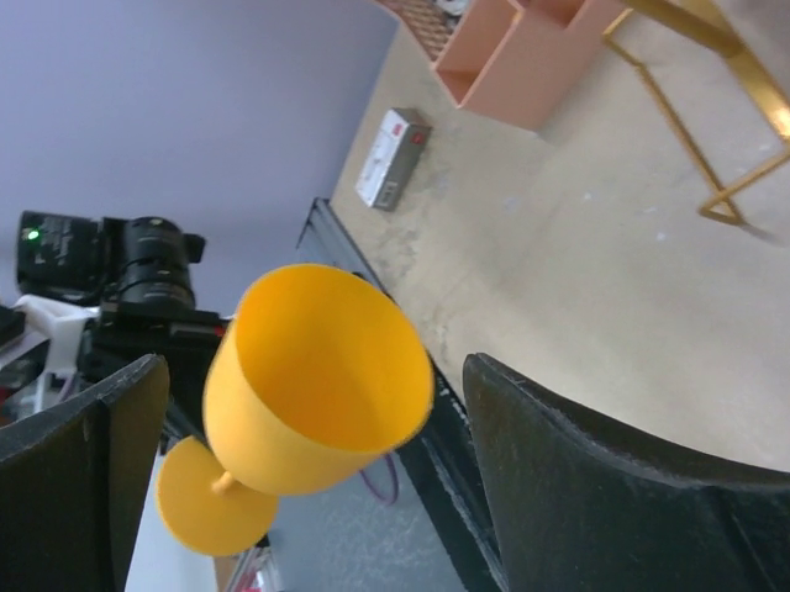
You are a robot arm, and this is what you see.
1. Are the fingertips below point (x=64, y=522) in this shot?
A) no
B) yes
A
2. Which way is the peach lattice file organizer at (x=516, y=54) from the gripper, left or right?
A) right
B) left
A
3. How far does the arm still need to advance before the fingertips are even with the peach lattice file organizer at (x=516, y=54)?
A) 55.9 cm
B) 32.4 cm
B
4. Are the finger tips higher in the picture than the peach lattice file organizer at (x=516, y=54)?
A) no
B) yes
A
